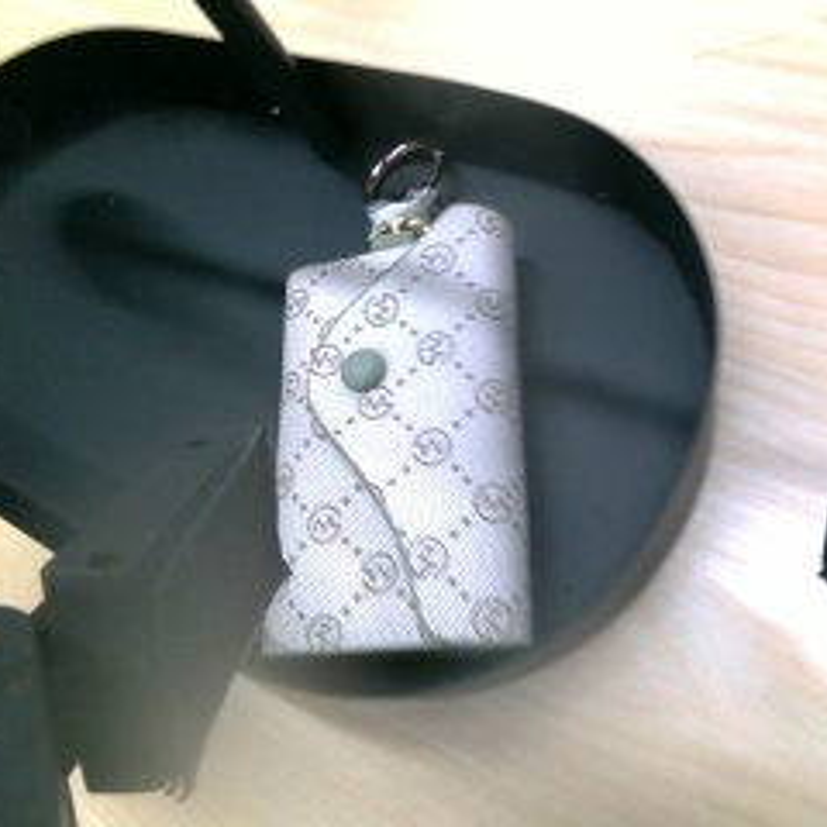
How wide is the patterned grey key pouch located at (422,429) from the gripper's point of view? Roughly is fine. ~59 mm
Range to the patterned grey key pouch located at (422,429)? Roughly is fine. ~169 mm
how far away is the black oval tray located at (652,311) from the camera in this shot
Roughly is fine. ~189 mm
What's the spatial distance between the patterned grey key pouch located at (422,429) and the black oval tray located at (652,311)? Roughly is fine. ~67 mm
